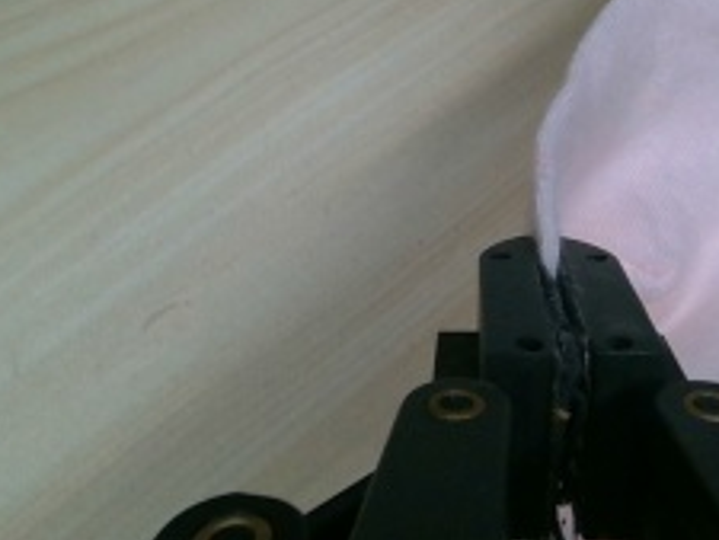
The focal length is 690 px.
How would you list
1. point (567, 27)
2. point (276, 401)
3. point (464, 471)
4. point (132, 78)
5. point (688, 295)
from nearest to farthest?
point (464, 471), point (688, 295), point (276, 401), point (132, 78), point (567, 27)

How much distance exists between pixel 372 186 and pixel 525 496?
0.127 m

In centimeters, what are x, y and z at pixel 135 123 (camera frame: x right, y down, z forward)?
(-5.8, -3.9, 19.6)

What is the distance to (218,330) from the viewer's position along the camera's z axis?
17.7 centimetres

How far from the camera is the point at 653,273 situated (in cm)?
13.2

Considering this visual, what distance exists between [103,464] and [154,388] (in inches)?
0.75

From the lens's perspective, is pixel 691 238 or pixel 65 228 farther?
pixel 65 228

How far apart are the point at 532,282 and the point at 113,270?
0.124 metres

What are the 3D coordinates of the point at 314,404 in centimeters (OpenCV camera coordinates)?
(-1.0, 3.2, 17.2)

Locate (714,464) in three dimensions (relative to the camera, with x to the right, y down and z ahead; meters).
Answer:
(0.032, 0.018, 0.058)

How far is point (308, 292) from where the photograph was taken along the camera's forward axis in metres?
0.182

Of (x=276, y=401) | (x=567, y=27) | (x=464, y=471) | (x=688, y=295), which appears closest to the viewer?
(x=464, y=471)

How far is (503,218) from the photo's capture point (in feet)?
0.636

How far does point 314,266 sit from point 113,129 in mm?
65

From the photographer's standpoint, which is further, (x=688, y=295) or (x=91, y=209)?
(x=91, y=209)

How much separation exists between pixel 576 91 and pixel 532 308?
0.051m

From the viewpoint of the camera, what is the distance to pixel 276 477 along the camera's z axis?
0.165 metres

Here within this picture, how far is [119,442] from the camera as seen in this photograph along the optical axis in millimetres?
166

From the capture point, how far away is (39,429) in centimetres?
16.6

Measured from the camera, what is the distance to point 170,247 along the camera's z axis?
18.4 centimetres

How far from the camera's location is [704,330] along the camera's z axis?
13.0cm

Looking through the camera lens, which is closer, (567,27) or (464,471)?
(464,471)

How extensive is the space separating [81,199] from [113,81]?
36mm
